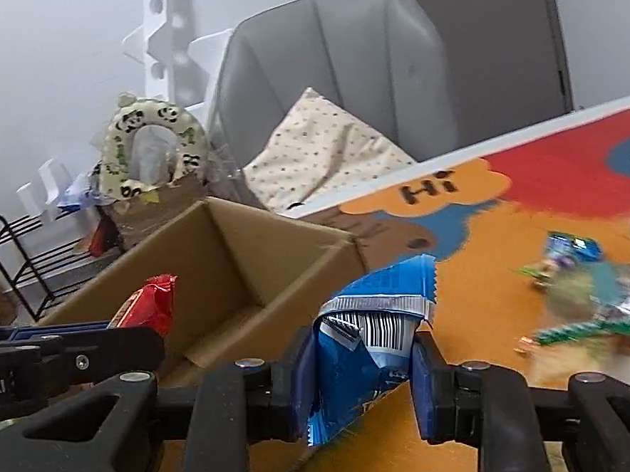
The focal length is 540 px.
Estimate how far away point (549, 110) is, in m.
2.09
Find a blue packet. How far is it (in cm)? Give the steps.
Position in the image: (366, 329)
Endpoints: (330, 300), (397, 385)
Apparent size = √((397 − 330)² + (385 − 300)²) = 108 px
Real size ≈ 2.8 cm
Depth = focal length × real size / apparent size = 540 × 2.8 / 108 = 14.0 cm
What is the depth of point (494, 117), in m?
2.08
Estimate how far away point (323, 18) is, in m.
1.06
